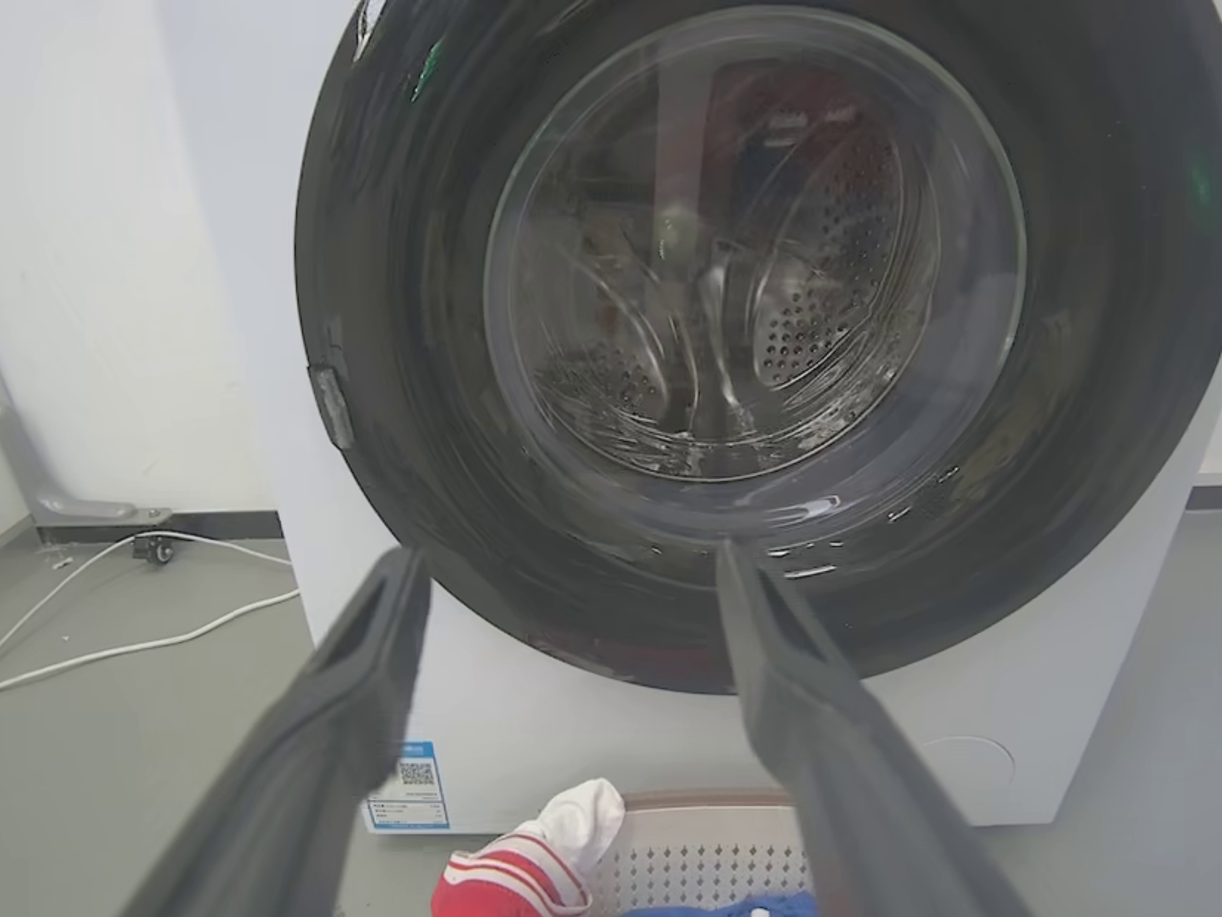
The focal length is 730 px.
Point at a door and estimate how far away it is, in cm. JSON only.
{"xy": [404, 296], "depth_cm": 39.6}
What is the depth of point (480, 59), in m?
0.340
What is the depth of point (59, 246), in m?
0.962
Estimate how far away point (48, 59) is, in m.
0.851
